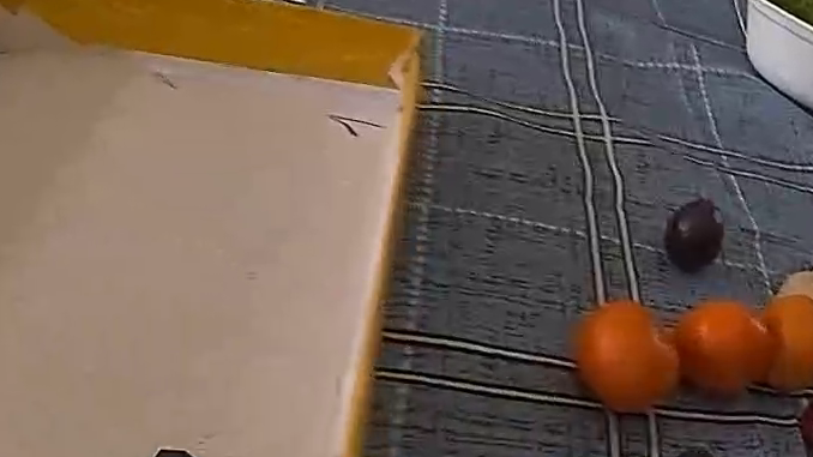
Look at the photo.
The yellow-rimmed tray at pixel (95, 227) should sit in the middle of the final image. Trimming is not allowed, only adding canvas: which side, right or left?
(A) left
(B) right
(A)

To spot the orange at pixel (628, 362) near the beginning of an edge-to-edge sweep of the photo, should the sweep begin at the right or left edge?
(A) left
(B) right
(B)

